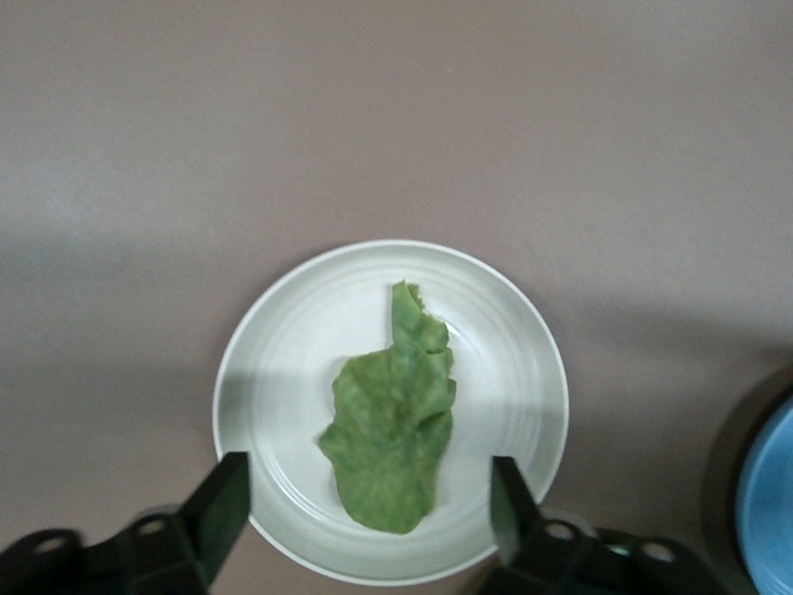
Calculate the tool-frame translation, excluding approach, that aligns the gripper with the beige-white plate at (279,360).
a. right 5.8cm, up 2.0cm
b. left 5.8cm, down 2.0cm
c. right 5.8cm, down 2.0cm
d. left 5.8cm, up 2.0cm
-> d.
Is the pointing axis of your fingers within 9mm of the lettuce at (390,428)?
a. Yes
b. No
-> b.
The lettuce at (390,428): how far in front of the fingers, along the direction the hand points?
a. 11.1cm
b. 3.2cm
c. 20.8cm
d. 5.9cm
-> a.
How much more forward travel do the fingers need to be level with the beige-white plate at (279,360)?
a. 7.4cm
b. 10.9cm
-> b.
